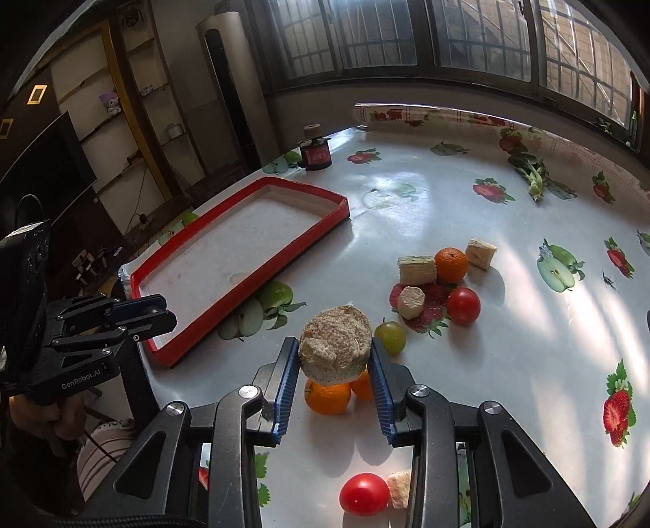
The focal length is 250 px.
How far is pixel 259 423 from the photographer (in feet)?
0.22

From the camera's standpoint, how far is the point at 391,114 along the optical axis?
0.50 m

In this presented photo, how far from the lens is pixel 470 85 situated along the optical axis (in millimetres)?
825

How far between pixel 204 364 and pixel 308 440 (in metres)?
0.13

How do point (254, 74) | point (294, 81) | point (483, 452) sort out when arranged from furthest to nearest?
point (294, 81)
point (254, 74)
point (483, 452)

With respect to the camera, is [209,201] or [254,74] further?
[254,74]

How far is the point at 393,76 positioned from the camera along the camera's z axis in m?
1.12

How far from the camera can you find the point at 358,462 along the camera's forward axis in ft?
0.48

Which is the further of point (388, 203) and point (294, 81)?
point (294, 81)

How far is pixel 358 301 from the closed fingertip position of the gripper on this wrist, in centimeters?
11.7

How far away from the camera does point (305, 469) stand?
5.77 inches

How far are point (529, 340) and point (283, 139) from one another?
93.41 inches

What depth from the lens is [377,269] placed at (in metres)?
0.27

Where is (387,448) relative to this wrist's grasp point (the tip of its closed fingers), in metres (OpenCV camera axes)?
(0.040, 0.086, 0.020)

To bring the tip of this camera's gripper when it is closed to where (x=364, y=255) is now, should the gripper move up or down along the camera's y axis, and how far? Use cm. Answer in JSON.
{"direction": "up", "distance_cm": 6.4}

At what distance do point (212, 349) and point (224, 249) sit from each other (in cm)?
16.1

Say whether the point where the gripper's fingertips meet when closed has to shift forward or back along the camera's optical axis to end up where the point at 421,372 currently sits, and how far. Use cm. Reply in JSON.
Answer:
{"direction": "forward", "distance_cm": 5.4}

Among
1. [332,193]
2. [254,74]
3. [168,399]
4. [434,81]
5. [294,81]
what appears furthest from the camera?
[294,81]

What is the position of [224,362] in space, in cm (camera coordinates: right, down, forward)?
(-10.5, 8.2, 22.1)

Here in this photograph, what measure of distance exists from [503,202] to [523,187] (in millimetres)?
90

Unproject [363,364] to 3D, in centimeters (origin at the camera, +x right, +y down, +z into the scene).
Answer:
(1.5, 3.9, 10.9)

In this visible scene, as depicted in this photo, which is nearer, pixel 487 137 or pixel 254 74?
pixel 487 137

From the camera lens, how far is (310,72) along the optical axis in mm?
1553

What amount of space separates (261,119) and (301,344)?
213.9 centimetres

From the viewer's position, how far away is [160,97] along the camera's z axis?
121.4 cm

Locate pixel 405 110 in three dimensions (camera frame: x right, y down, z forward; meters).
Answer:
(0.178, -0.406, 0.481)

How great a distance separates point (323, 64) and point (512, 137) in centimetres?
177.5
